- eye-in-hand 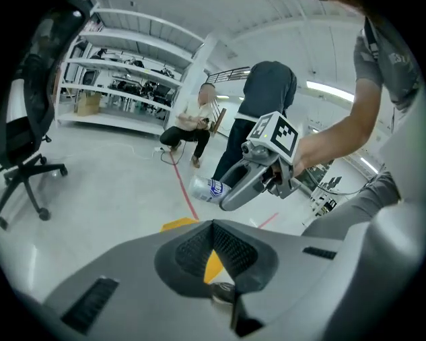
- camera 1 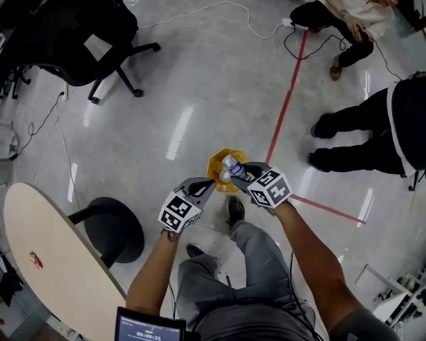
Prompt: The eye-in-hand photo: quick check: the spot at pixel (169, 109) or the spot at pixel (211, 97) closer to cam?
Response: the spot at pixel (211, 97)

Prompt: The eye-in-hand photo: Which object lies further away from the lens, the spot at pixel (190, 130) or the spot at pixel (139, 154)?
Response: the spot at pixel (190, 130)

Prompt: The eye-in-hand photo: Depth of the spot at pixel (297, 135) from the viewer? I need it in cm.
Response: 16 cm

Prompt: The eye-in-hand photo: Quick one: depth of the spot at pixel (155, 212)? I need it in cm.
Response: 59 cm

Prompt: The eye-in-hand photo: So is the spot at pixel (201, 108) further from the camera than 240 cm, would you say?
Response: no

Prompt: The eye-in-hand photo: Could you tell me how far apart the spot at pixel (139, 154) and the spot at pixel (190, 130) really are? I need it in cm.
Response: 72 cm

